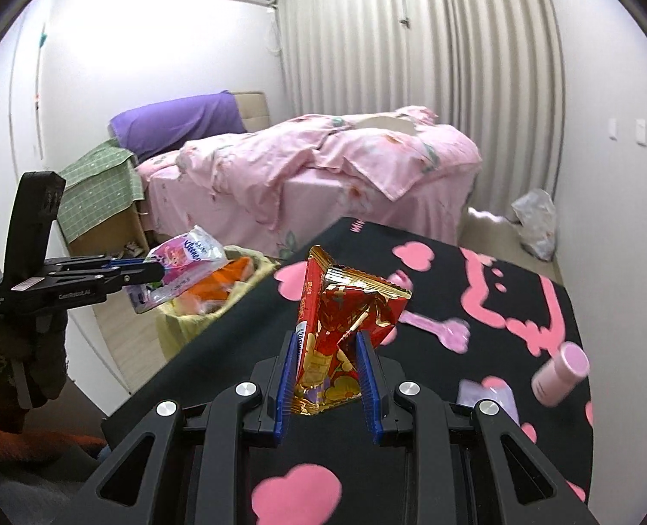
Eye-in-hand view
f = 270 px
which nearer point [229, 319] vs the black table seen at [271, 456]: the black table seen at [271, 456]
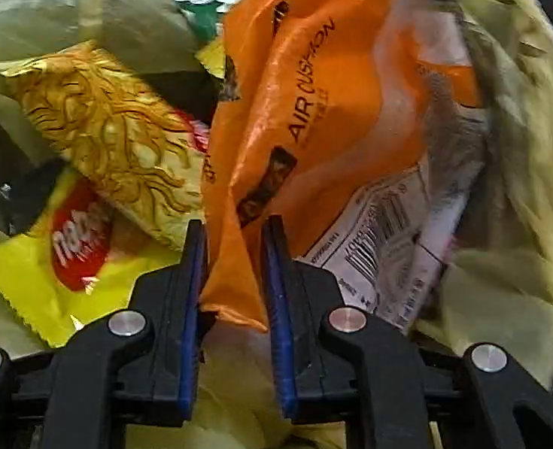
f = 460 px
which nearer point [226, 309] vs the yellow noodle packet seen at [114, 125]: point [226, 309]
